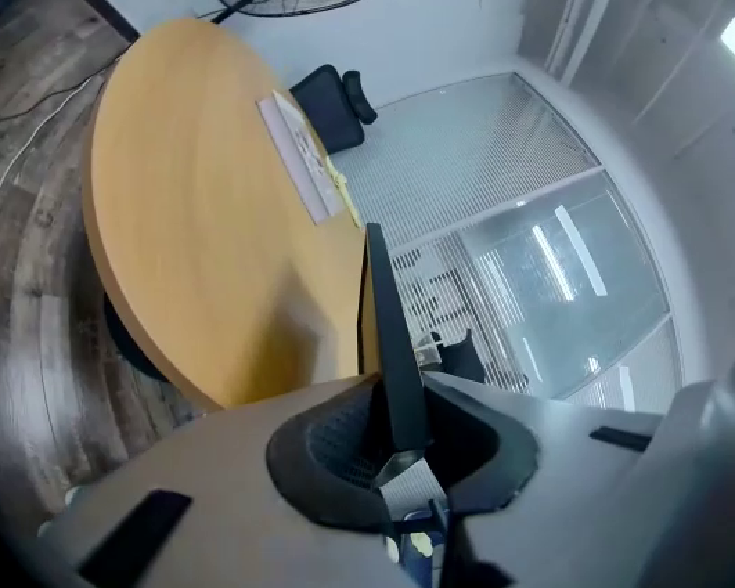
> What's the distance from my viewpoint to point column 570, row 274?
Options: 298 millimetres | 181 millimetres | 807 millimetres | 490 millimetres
807 millimetres
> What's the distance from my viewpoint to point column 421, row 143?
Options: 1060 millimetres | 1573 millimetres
1060 millimetres
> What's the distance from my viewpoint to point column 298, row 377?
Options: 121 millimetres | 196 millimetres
196 millimetres
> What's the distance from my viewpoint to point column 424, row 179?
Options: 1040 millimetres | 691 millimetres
1040 millimetres
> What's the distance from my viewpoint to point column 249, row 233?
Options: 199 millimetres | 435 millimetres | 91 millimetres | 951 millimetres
199 millimetres
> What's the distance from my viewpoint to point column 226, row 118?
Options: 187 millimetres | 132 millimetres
187 millimetres
